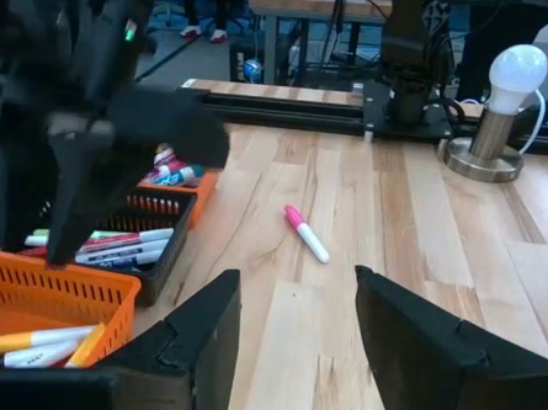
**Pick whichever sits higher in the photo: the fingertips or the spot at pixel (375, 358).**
The fingertips.

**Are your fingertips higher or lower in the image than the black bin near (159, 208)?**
Lower.

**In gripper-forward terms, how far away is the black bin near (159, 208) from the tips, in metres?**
0.267 m.

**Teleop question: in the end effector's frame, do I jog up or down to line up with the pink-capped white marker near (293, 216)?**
Down.

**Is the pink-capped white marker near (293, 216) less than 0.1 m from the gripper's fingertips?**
No.

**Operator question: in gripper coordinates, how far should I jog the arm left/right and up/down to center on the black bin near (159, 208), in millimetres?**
Left: 112 mm / down: 65 mm.

